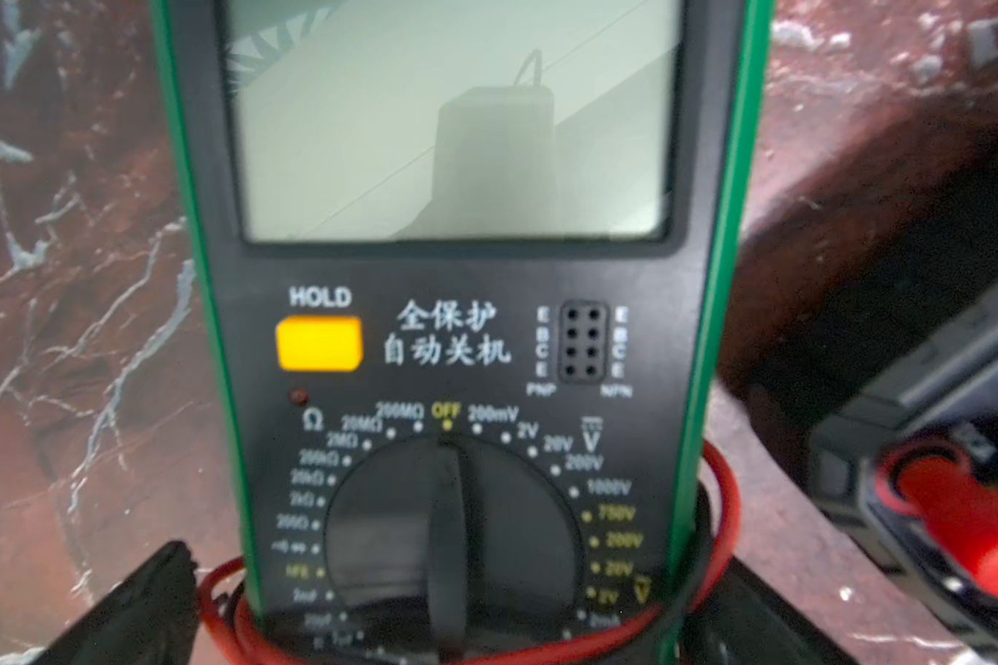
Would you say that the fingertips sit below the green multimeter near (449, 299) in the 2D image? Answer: yes
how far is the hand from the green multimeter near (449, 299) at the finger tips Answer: 5.2 cm
